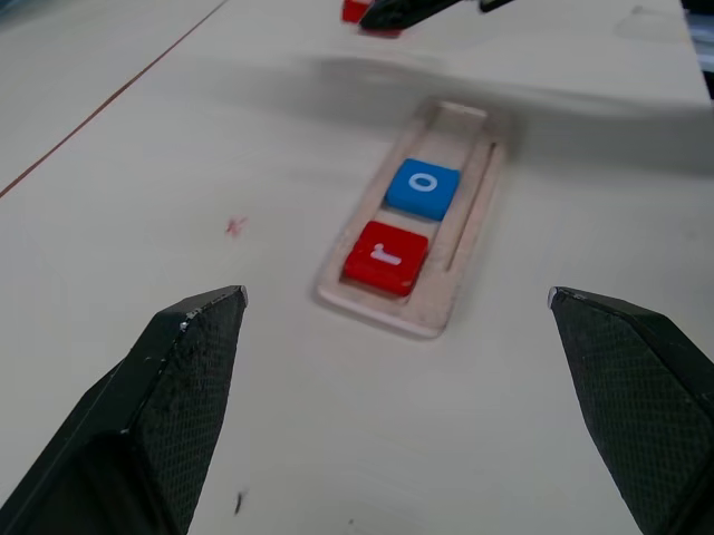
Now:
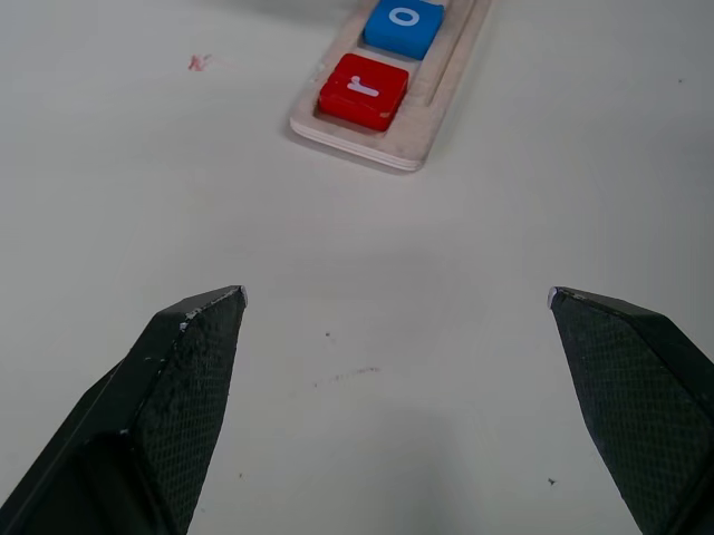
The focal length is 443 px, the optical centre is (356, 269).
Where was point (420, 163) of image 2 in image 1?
[440, 331]
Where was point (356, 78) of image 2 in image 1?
[379, 246]
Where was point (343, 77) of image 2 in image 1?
[367, 245]
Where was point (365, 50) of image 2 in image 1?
[387, 213]
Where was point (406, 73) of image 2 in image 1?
[426, 239]
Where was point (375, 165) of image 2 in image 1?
[397, 331]
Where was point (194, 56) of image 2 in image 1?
[232, 219]
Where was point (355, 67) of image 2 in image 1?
[378, 235]
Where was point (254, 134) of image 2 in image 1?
[283, 299]
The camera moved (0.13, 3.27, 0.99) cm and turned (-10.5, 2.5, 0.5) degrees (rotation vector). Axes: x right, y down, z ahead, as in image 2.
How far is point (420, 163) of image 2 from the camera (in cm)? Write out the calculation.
Match in image 1: (440, 331)
Lens distortion: small
With the camera's turn undone = (440, 331) rotated by (10.5, -2.5, -0.5) degrees = (420, 249)
Parallax in y = 249 − 163 = 86 px
Pixels from centre = 249 − 269 = -20 px
Depth = (focal length × move down − pixels from centre × move ahead) / parallax = (443 × 3.27 − (-20) × 0.99) / 86 = (1448.61 − (-19.8)) / 86 = 1468.41 / 86 = 17.1 cm
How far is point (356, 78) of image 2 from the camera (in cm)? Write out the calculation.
Match in image 1: (379, 246)
Lens distortion: small
With the camera's turn undone = (379, 246) rotated by (10.5, -2.5, -0.5) degrees = (359, 163)
Parallax in y = 163 − 78 = 85 px
Pixels from centre = 163 − 269 = -106 px
Depth = (focal length × move down − pixels from centre × move ahead) / parallax = (443 × 3.27 − (-106) × 0.99) / 85 = (1448.61 − (-104.94)) / 85 = 1553.55 / 85 = 18.3 cm
